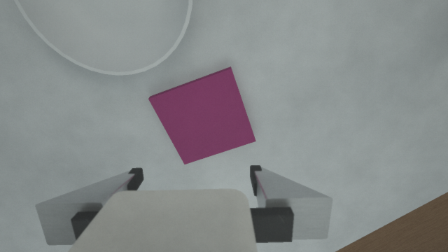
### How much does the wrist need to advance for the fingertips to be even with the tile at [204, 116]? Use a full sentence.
The forward offset of the tile at [204, 116] from the gripper's fingertips along the approach axis is 120 mm.

